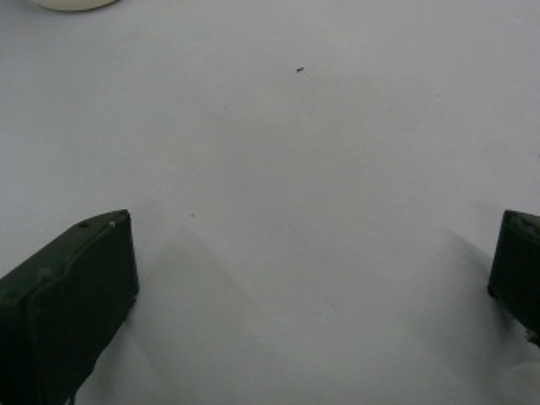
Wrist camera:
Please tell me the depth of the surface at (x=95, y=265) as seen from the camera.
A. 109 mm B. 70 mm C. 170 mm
B
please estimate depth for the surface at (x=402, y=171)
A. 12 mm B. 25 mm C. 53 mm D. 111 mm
D
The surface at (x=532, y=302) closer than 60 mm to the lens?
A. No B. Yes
A
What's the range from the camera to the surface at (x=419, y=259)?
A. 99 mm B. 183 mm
A
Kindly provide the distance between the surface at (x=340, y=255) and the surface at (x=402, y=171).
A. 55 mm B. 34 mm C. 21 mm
B
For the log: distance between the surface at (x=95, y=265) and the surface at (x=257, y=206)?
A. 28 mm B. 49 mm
B
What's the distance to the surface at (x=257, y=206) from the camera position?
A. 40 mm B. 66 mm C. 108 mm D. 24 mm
C
